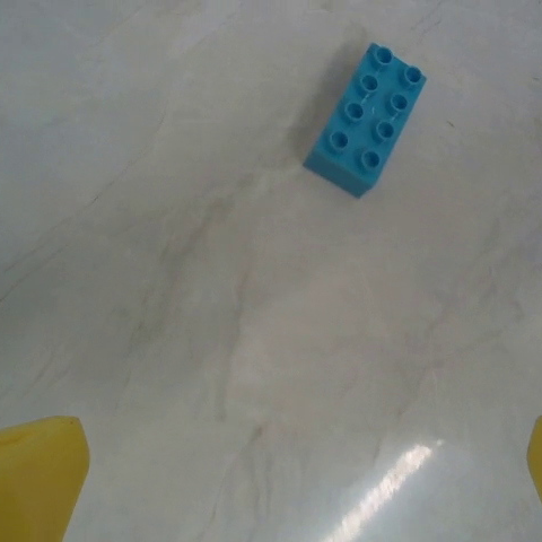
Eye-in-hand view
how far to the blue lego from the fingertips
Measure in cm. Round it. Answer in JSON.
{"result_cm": 15}

